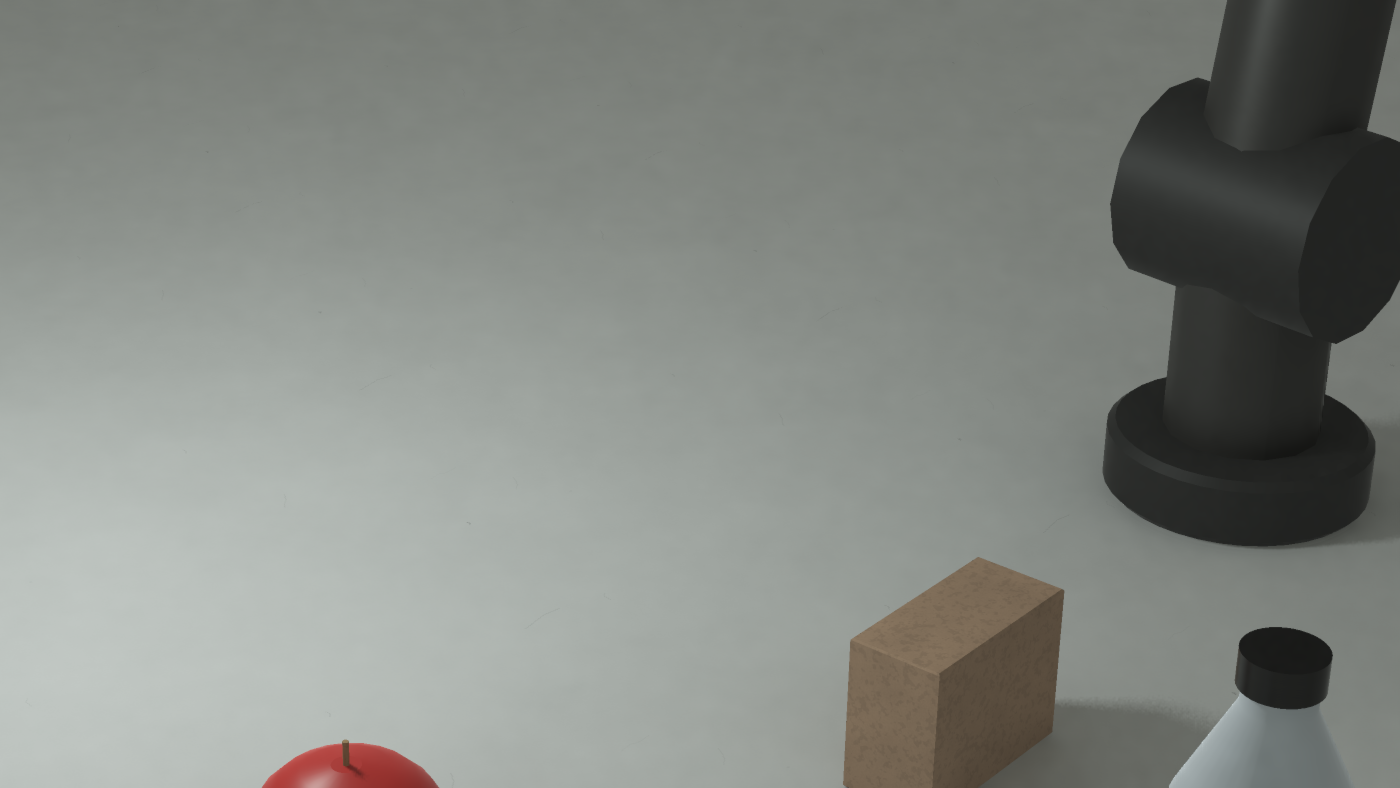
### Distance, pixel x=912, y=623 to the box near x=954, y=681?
4 centimetres.

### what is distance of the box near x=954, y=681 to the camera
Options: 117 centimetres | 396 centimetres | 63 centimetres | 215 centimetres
117 centimetres

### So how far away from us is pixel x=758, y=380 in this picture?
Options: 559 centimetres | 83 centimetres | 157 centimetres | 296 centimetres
157 centimetres

